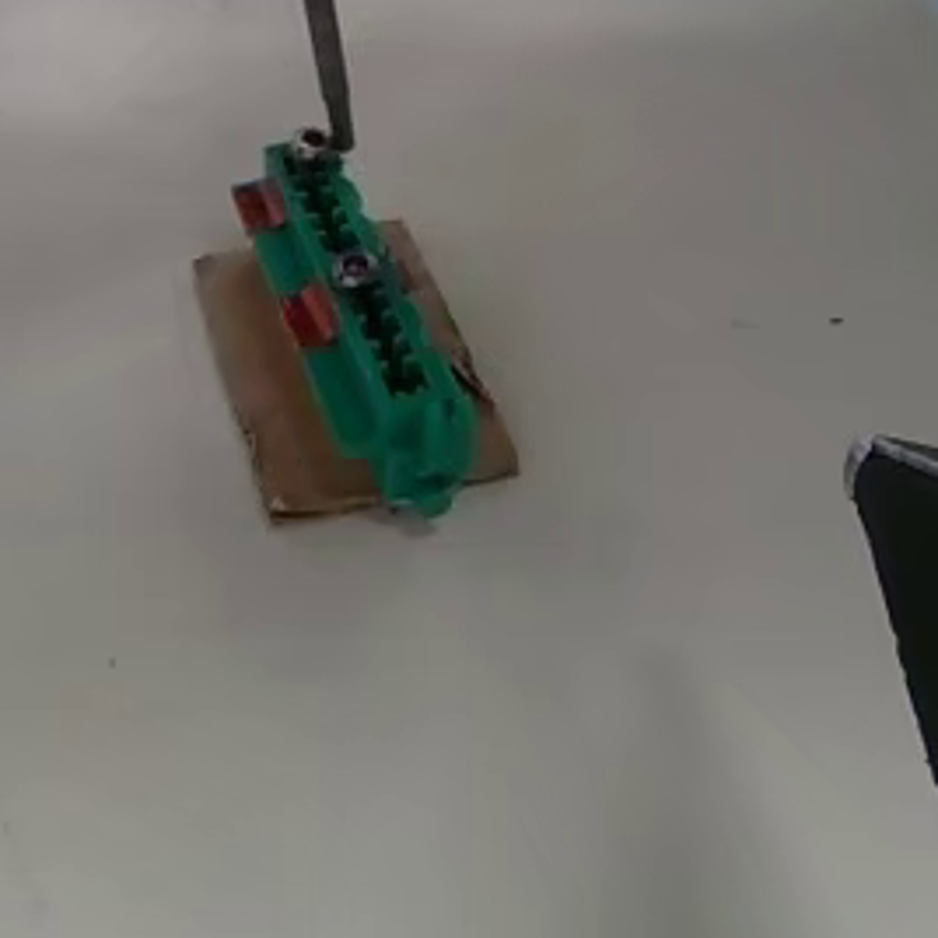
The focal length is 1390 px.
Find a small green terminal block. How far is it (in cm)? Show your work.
Location: (397, 404)
Edge pixels: (302, 358), (406, 301)
Size in pixels = √((406 − 302)² + (358 − 301)²) = 119 px
True size ≈ 1.3 cm
Depth = focal length × true size / size in pixels = 1390 × 1.3 / 119 = 15.2 cm
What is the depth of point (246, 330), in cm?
16.5
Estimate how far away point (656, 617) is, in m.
0.137
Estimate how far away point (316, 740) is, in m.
0.130
